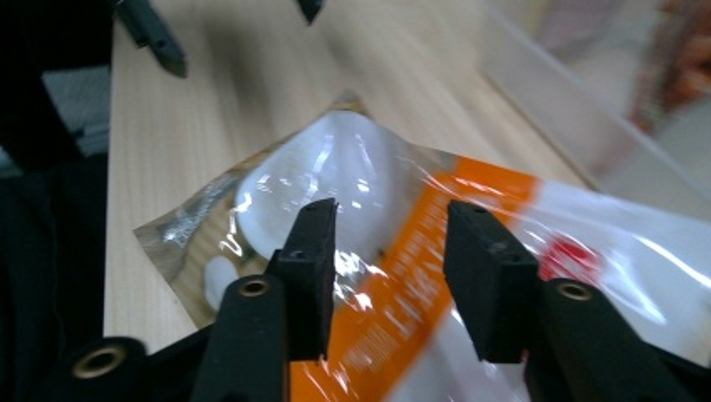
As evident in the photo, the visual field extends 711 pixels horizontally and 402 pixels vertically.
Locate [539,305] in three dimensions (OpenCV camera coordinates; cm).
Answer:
(3.4, 1.9, 6.7)

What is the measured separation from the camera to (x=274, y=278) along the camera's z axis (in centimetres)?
7.0

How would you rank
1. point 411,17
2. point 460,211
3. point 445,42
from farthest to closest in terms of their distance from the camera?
point 411,17
point 445,42
point 460,211

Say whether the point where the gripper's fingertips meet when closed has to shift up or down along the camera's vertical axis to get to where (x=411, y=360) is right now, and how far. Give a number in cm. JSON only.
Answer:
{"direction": "down", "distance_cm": 5.5}

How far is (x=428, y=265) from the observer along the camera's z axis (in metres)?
0.148

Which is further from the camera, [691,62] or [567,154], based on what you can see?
[567,154]

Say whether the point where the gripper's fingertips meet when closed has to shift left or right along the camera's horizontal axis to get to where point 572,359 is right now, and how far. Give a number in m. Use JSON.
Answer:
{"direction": "right", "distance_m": 0.023}

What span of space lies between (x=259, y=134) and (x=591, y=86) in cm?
22.8

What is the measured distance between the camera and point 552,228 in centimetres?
13.6

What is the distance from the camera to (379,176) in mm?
167

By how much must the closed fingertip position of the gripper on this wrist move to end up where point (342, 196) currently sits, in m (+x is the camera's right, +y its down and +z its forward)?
(-0.015, -0.009, 0.061)

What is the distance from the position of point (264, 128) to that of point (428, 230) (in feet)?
0.470

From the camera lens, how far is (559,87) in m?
0.191

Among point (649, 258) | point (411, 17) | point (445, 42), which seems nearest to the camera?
point (649, 258)

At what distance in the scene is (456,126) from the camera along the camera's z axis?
0.235m

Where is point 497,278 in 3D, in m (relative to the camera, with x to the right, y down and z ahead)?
(0.027, 0.015, 0.068)

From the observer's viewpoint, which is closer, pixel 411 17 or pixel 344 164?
pixel 344 164

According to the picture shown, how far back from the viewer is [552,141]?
21.8 cm

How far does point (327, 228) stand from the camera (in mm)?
85

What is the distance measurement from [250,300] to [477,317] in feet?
0.155

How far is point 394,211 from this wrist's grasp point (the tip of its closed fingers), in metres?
0.050

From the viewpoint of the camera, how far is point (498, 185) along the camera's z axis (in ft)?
0.498

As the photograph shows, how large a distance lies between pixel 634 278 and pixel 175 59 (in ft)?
0.664

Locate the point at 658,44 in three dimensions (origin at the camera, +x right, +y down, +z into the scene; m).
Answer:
(0.187, -0.097, 0.224)

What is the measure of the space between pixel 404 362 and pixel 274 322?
0.097 meters

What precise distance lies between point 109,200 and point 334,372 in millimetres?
172

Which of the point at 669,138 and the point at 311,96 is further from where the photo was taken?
the point at 311,96
